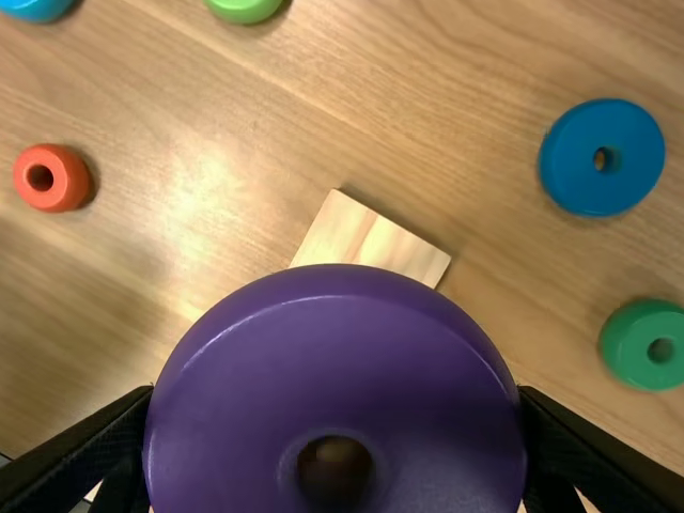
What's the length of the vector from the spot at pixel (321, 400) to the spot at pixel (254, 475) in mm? 21 mm
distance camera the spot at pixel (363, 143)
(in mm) 259 mm
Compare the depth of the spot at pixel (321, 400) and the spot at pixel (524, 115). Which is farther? The spot at pixel (524, 115)
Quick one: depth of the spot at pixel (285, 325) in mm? 73 mm
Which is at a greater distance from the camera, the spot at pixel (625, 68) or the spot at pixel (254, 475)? The spot at pixel (625, 68)
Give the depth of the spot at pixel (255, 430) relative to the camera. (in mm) 76 mm
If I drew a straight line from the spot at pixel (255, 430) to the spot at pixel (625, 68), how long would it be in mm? 286 mm
